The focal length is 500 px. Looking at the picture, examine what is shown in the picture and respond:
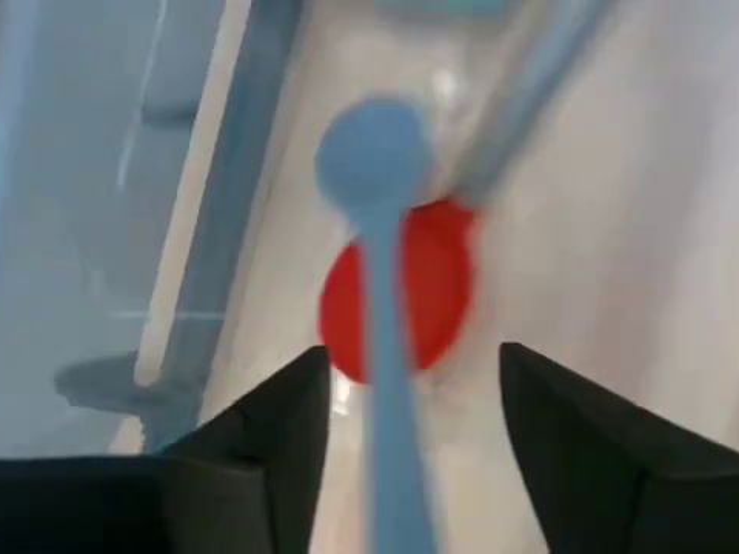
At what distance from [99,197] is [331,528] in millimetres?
238

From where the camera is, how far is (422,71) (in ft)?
0.888

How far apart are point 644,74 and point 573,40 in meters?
0.123

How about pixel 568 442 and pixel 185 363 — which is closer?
pixel 568 442

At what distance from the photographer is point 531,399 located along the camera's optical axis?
8.9 cm

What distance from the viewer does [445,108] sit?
26.8 cm

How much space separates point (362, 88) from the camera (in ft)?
0.909

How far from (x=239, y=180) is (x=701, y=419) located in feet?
0.903

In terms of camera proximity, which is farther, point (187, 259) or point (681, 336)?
point (187, 259)

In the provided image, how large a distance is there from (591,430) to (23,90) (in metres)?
0.378

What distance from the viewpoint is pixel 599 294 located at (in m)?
0.252

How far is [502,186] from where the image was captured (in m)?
0.262

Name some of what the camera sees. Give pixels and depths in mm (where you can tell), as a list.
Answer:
- red spoon (421, 293): 236 mm
- grey-blue spoon (377, 200)

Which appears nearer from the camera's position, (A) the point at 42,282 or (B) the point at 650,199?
(B) the point at 650,199

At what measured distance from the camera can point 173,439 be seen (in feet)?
0.958

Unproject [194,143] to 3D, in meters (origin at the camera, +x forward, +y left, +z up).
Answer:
(0.295, 0.103, 0.078)

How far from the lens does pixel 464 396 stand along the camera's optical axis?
263 millimetres

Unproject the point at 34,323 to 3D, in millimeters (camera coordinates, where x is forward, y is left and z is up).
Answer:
(312, 209, -29)
